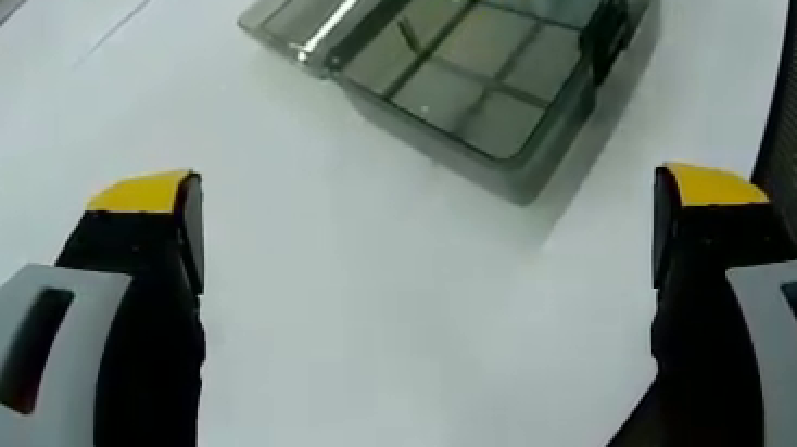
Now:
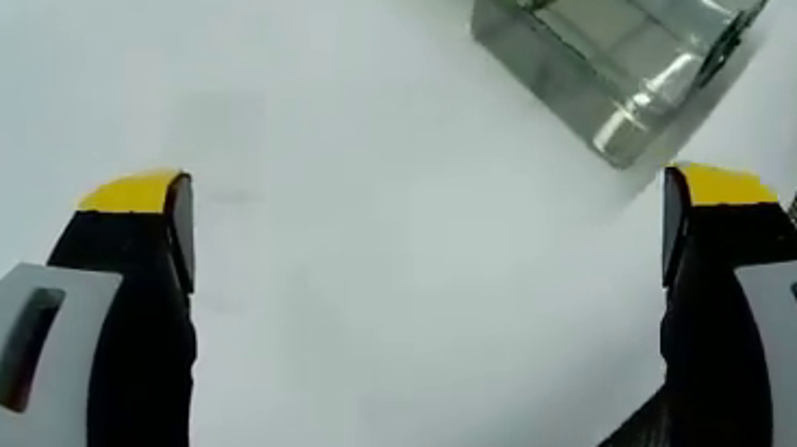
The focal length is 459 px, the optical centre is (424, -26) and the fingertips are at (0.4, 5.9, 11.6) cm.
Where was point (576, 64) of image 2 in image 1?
[450, 117]
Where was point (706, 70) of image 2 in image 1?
[601, 64]
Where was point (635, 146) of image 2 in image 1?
[538, 176]
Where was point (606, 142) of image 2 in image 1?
[507, 182]
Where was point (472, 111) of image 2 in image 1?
[375, 194]
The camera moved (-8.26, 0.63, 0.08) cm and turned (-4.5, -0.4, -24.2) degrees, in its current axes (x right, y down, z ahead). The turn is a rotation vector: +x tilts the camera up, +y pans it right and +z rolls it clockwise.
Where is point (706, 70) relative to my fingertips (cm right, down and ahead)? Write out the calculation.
Same point in image 1: (601, 64)
Lens distortion: too large to triangulate
Estimated depth ≈ 17.0 cm
Right of the camera ≈ 12.3 cm
Down from the camera ≈ 4.2 cm
Offset = (right, down, depth) - fingertips = (12.3, 4.2, 17.0) - (0.4, 5.9, 11.6) = (11.9, -1.7, 5.4) cm
Would the fingertips close on that exact spot? no
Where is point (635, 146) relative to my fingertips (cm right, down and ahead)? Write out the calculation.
Same point in image 1: (538, 176)
Lens distortion: too large to triangulate
Estimated depth ≈ 16.3 cm
Right of the camera ≈ 8.6 cm
Down from the camera ≈ 7.0 cm
Offset = (right, down, depth) - fingertips = (8.6, 7.0, 16.3) - (0.4, 5.9, 11.6) = (8.2, 1.1, 4.7) cm
Would the fingertips close on that exact spot? no
